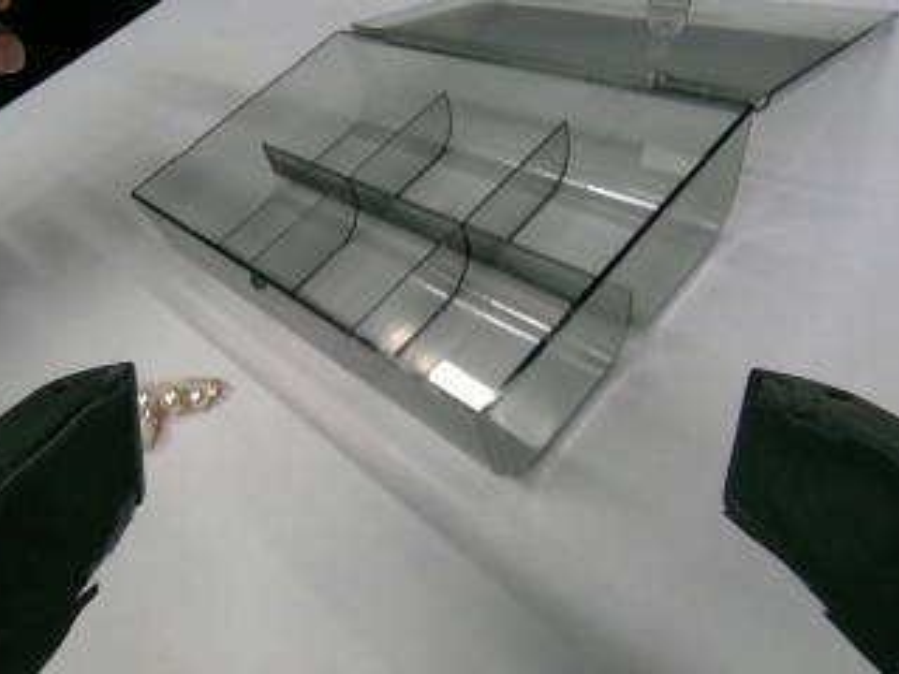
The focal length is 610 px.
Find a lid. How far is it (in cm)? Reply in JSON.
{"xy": [720, 49], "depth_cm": 25.8}
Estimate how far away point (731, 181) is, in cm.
18.2
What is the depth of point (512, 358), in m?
0.194
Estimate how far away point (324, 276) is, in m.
0.246
